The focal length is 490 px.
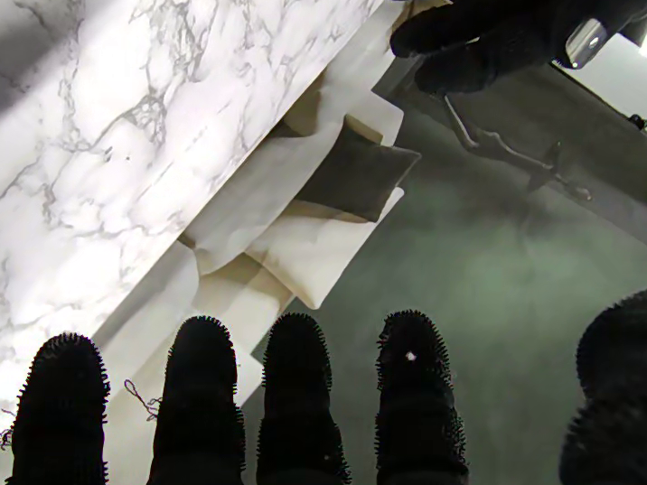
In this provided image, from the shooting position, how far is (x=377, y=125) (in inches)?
39.37

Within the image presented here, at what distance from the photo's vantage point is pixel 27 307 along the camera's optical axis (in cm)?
28.3

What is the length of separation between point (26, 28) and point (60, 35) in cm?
1.7

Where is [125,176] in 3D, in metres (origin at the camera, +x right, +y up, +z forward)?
(-0.123, 0.041, 0.301)

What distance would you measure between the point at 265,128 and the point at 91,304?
262 mm

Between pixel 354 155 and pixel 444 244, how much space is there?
232mm

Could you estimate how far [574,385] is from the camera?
810 millimetres

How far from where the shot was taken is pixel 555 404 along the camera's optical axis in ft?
2.571

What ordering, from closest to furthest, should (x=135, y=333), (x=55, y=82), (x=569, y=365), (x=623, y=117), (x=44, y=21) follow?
1. (x=44, y=21)
2. (x=55, y=82)
3. (x=135, y=333)
4. (x=569, y=365)
5. (x=623, y=117)

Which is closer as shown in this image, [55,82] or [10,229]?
[55,82]

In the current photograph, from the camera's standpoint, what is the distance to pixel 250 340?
2.302 ft

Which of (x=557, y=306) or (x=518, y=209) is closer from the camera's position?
(x=557, y=306)

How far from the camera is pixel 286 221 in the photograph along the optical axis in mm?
814

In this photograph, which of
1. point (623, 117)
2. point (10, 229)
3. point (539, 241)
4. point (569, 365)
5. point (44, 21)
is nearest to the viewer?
point (44, 21)

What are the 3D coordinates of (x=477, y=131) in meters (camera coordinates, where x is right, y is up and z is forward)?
(0.318, 0.230, 1.059)

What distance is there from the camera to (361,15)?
62.5 centimetres

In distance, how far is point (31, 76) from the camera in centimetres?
17.8

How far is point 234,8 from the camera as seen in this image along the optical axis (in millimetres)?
299

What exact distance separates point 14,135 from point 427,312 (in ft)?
2.298

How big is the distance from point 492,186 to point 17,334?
2.887 ft

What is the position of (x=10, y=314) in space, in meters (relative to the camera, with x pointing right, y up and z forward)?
(-0.179, -0.041, 0.270)

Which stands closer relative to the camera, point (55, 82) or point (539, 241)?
point (55, 82)

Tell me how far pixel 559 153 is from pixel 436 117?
0.904ft
